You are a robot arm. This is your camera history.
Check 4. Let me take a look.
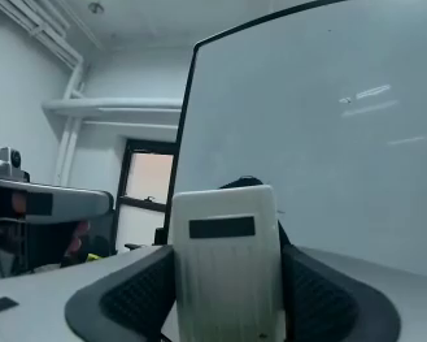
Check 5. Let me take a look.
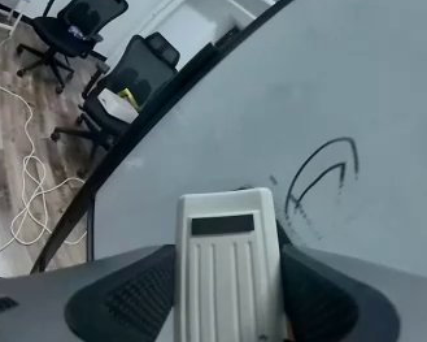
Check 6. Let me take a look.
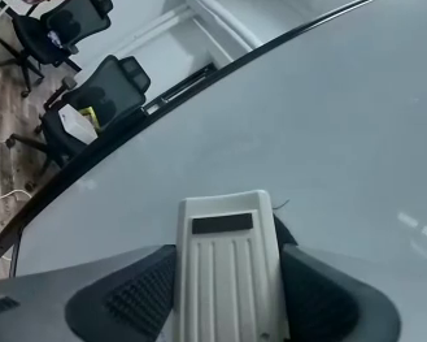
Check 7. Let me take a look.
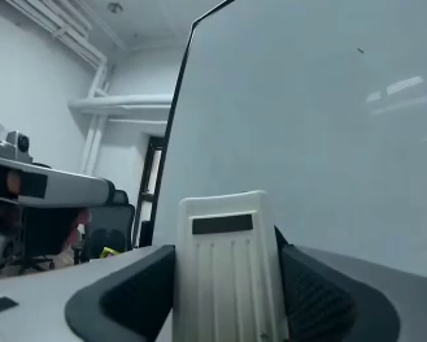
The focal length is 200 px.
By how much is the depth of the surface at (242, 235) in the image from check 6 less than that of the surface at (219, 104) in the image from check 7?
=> 0.26 m
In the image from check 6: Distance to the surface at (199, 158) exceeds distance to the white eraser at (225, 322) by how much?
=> about 0.11 m
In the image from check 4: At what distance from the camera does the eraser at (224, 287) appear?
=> about 0.09 m
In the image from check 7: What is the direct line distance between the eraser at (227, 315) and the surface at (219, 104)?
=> about 0.33 m
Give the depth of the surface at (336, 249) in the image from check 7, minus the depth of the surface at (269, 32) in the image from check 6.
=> -1.84 m
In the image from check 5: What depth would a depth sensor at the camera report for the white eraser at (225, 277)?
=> about 0.09 m
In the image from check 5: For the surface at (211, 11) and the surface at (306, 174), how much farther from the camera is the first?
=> about 1.95 m
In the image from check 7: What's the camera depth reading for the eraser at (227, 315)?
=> about 0.08 m
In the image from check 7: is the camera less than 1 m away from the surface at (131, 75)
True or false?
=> false
